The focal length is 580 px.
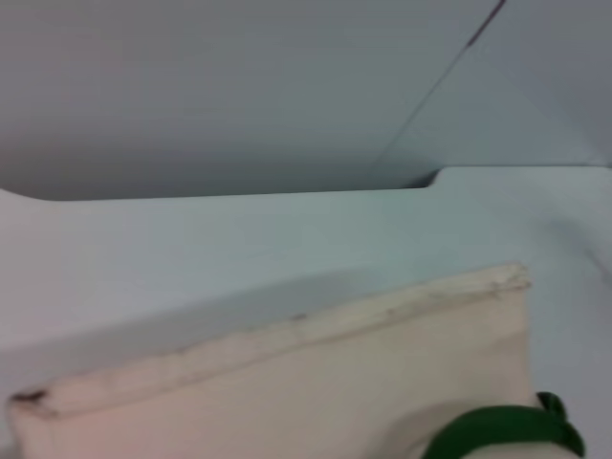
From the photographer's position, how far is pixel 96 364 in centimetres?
33.0

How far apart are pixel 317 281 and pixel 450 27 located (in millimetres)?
208

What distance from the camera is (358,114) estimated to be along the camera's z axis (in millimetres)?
485

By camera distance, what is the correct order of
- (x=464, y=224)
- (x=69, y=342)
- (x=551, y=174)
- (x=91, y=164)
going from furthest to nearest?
(x=551, y=174) → (x=464, y=224) → (x=91, y=164) → (x=69, y=342)

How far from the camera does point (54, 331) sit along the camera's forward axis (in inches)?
13.04

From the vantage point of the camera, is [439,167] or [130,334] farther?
[439,167]

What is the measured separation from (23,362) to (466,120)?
1.392 feet

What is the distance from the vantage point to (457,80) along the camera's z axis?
0.484 meters

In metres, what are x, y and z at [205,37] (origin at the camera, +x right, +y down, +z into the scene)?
(-0.057, -0.118, 0.355)

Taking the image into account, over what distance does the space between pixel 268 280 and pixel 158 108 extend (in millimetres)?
143

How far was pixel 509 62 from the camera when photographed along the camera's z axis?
48.2 cm

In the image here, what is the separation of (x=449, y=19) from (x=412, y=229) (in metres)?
0.199

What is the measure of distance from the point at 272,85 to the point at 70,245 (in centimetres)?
17.5

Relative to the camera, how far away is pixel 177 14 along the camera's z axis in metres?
0.334

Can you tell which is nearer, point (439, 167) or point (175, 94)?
point (175, 94)

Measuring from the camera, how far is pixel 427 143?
574 millimetres

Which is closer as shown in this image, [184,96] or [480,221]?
[184,96]

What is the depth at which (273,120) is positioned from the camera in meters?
0.455

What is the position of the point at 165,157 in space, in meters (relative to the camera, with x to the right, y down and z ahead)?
(-0.104, -0.058, 0.455)

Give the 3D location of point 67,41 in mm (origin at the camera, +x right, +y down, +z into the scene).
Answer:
(-129, -106, 328)

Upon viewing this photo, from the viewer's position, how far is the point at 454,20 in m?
0.411

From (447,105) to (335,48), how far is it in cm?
15.8

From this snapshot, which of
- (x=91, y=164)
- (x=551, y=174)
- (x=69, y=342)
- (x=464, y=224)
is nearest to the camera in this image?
(x=69, y=342)
